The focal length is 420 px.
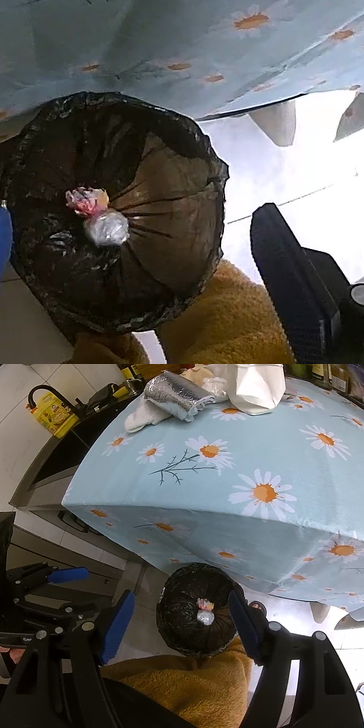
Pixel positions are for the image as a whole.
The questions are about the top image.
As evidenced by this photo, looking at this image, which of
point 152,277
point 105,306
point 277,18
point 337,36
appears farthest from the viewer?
point 152,277

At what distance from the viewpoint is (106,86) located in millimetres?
376

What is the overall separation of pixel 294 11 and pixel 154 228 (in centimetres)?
34.7

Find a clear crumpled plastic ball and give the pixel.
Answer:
[106, 228]

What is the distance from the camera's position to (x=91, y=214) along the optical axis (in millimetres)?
521

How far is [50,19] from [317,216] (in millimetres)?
1106

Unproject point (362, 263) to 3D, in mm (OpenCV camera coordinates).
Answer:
(567, 272, 1228)

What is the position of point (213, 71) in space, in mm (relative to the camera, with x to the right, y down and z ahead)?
(29, -96, 358)

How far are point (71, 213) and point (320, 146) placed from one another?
0.880 metres

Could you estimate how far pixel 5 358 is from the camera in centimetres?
83.1

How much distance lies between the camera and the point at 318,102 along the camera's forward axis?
1.202 meters

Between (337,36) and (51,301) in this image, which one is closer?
(337,36)

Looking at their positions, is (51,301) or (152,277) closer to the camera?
(51,301)

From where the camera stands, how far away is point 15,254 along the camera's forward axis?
0.378m

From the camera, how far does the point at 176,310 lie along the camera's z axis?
1.420ft

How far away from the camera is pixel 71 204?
506 mm

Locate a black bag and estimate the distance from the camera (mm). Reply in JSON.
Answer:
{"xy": [132, 265], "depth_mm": 515}

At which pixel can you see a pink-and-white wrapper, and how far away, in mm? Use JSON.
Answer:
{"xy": [86, 197], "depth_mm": 514}

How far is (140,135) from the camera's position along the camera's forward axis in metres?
0.488

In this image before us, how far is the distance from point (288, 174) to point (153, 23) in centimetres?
98.1
